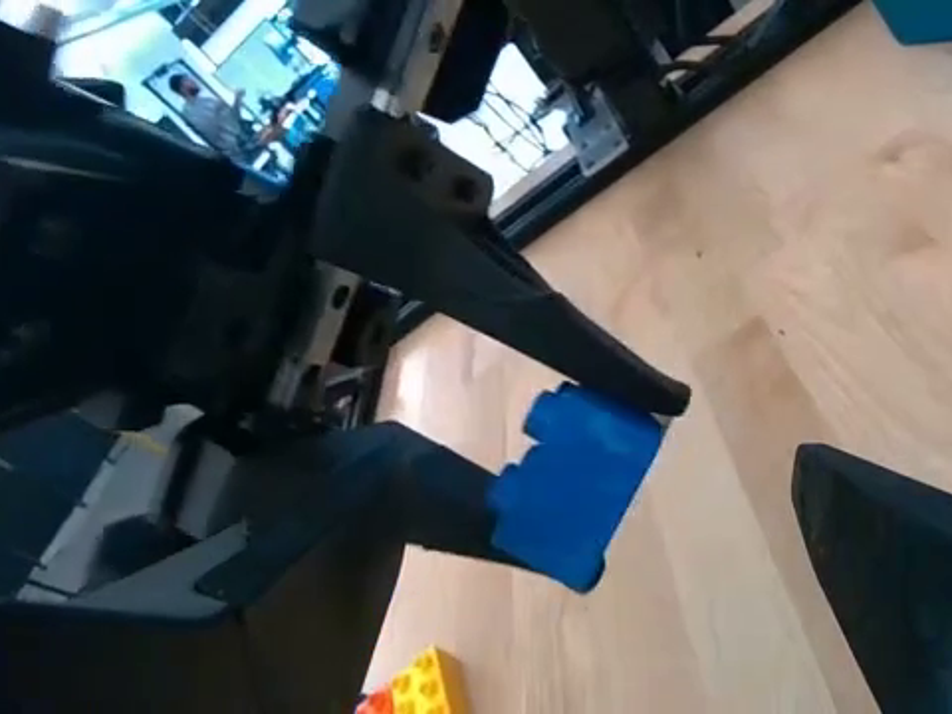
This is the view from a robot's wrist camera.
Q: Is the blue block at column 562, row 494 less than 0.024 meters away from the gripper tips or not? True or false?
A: true
